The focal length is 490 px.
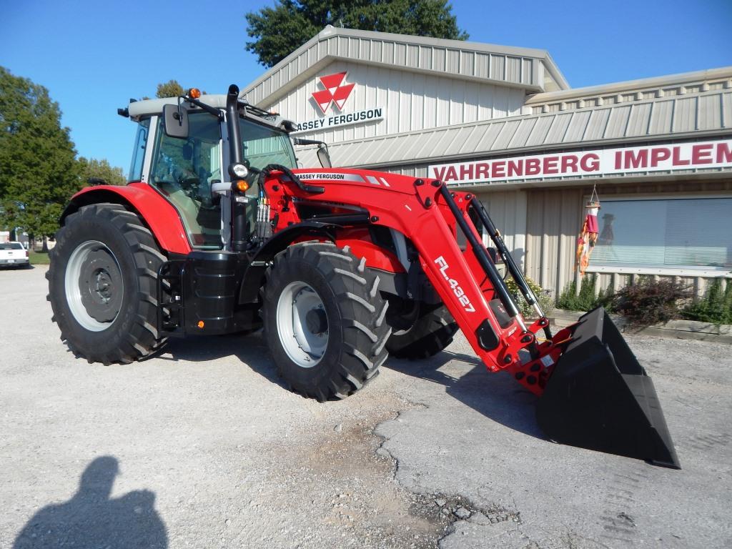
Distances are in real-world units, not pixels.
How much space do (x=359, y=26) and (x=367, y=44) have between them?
53.6ft

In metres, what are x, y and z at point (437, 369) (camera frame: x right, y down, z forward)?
(0.73, 0.96, 5.01)

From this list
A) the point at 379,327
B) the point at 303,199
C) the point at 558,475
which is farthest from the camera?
the point at 303,199

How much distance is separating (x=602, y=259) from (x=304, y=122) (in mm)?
7972

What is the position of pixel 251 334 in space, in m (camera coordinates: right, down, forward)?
(-1.50, 0.79, 6.43)

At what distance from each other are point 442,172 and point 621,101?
302cm

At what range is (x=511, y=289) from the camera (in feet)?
23.6

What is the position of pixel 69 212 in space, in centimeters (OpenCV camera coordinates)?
(-334, -70, 555)

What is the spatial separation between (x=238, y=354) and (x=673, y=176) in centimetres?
625

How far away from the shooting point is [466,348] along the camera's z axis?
6.02 meters

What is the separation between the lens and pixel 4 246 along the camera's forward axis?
21.6m

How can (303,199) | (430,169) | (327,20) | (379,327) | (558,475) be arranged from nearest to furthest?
(558,475), (379,327), (303,199), (430,169), (327,20)

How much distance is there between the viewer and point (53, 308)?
17.0ft

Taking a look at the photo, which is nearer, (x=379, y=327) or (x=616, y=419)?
(x=616, y=419)

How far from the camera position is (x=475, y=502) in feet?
8.36

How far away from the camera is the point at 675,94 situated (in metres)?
7.50

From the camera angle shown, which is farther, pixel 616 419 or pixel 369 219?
pixel 369 219

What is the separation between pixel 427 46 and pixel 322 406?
861 centimetres

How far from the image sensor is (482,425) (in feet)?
11.6

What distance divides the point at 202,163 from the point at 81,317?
205cm

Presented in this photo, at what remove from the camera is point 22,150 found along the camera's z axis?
89.2 ft

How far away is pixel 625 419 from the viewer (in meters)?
2.88

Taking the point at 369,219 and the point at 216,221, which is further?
the point at 216,221
